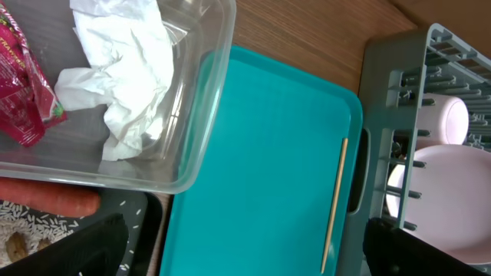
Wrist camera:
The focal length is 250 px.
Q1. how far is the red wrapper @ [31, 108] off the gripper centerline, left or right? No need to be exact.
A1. Left by 19 cm

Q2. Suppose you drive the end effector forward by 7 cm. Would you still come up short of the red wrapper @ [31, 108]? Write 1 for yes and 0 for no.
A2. 1

